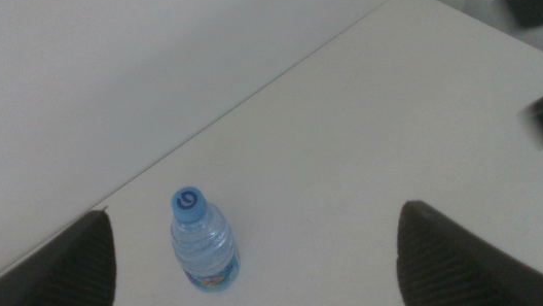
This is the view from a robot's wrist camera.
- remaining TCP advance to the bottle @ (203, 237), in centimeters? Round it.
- 28 cm
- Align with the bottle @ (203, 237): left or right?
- left
